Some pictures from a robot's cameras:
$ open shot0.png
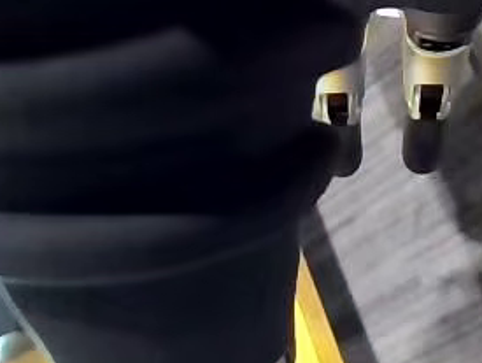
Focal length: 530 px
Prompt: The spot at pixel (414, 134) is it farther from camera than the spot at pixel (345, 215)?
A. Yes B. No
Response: B. No

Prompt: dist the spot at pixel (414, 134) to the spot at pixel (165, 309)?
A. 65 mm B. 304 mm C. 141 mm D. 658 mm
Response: C. 141 mm

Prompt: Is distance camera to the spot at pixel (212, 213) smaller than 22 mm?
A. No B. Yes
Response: A. No

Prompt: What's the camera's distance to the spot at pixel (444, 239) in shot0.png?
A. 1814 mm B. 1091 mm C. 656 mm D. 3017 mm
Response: C. 656 mm

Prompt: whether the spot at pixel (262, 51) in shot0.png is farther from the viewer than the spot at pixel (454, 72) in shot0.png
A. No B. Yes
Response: A. No

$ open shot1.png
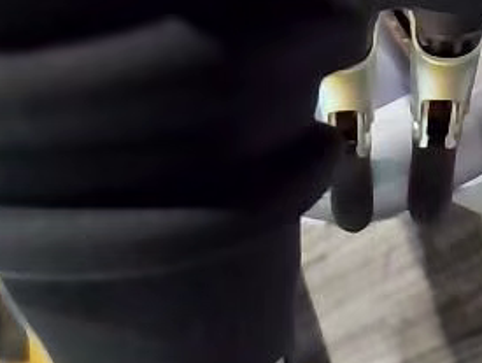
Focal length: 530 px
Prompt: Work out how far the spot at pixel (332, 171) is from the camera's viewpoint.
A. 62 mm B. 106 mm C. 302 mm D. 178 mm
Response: A. 62 mm

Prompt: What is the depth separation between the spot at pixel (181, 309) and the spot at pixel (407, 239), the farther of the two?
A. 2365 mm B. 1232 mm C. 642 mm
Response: C. 642 mm

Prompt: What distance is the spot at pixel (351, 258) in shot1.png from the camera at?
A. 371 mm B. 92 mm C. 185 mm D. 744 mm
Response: D. 744 mm

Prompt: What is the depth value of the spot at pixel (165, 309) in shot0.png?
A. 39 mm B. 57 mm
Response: B. 57 mm

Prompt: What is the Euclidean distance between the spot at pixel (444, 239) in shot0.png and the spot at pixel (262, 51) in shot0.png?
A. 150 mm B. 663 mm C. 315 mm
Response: B. 663 mm

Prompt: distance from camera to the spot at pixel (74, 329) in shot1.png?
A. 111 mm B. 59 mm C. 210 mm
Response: B. 59 mm

